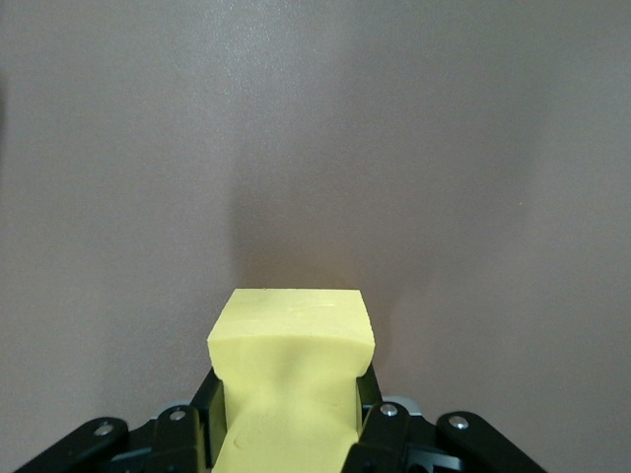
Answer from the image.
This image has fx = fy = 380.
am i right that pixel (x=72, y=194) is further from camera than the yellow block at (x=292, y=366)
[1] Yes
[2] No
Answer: 1
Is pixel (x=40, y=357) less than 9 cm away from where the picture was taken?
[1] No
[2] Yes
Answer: 1
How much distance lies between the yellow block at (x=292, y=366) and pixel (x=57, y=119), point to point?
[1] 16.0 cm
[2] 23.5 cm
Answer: 1
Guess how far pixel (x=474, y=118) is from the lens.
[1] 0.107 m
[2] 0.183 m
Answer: 2
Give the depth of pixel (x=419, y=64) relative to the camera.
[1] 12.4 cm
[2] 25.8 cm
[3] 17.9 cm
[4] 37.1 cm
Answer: 3
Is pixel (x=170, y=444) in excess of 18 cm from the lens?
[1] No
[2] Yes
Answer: 1
